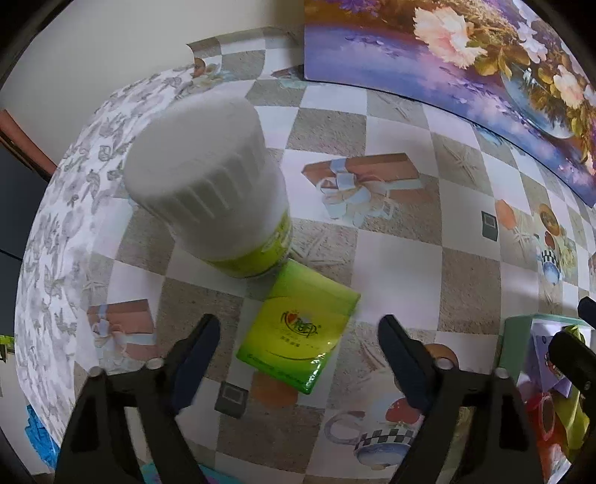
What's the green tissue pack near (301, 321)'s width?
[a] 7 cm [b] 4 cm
[b] 4 cm
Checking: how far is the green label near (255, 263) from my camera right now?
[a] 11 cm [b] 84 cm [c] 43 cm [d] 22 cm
[a] 11 cm
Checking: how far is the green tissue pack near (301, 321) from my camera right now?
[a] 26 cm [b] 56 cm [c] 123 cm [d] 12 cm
[d] 12 cm
